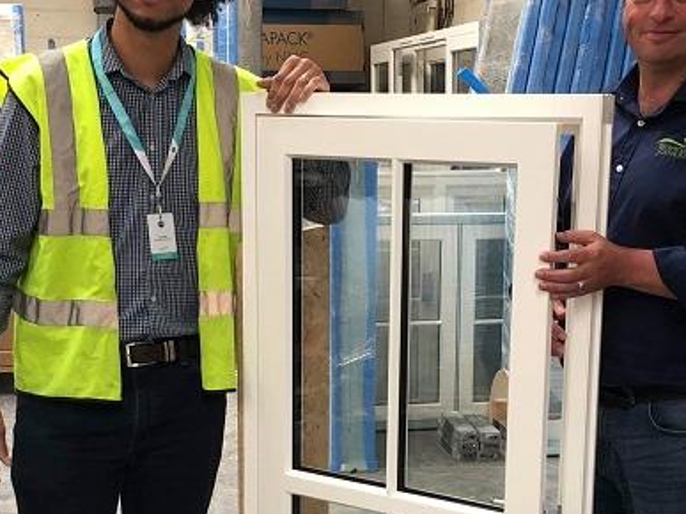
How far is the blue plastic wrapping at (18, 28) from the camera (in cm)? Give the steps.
Opposite edges: (17, 4), (19, 52)
Physical span ≈ 24.0 cm
Span in the image = √((19 − 17)² + (52 − 4)²) = 48 px
Focal length ≈ 890 px
Distance = focal length × physical span ÷ span in the image = 890 × 24.0 ÷ 48 = 445.0 cm
